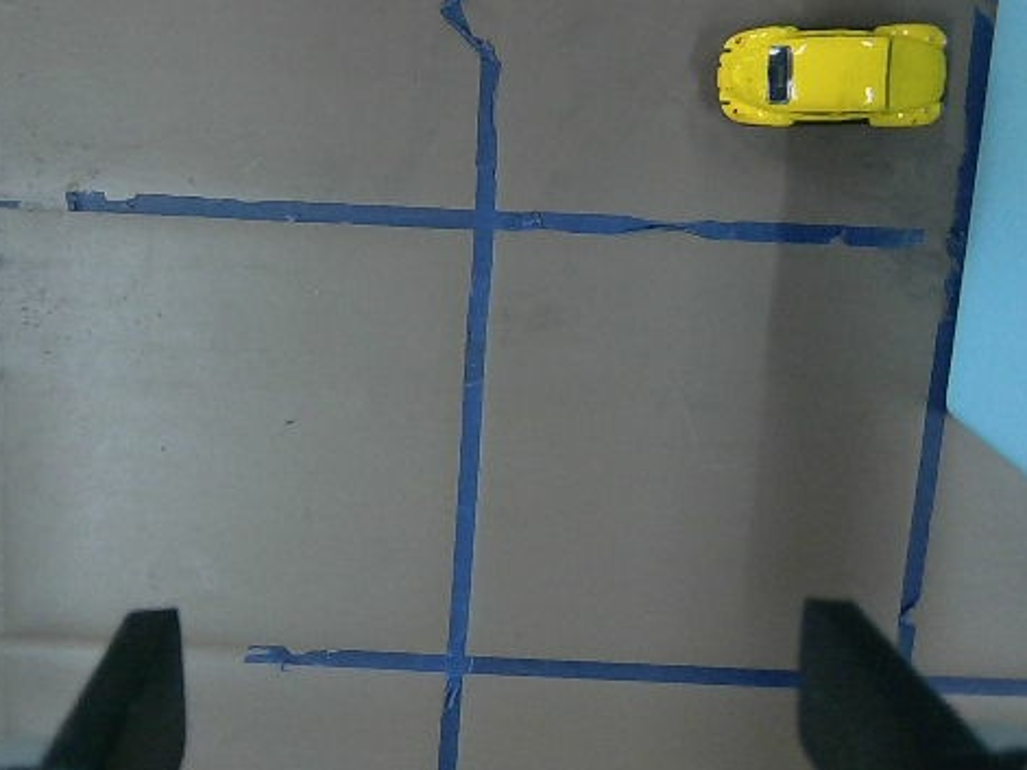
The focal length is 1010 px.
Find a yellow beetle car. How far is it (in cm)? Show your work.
Position in the image: (786, 75)
Edge pixels: (718, 75), (945, 75)
Size in pixels = 945 - 718 = 227 px
True size ≈ 10.3 cm
Distance from the camera = focal length * true size / size in pixels = 1010 * 10.3 / 227 = 45.8 cm
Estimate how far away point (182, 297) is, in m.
0.514
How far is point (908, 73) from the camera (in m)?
0.465
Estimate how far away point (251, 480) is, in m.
0.528
